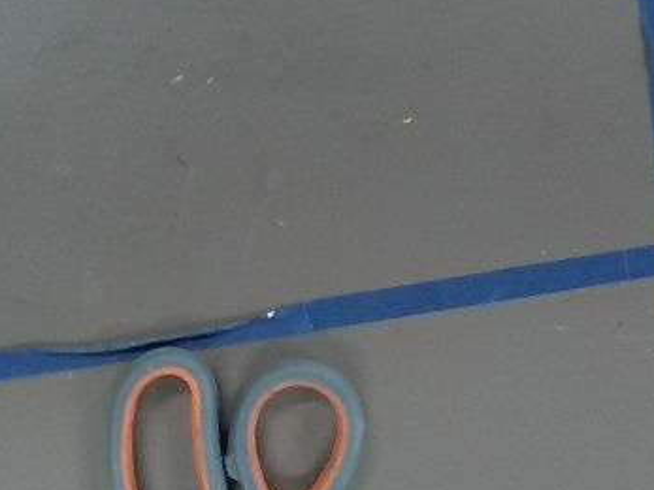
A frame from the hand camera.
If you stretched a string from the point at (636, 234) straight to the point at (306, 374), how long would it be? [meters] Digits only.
0.114

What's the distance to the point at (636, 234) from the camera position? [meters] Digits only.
0.285

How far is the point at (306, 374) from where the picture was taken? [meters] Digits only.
0.259

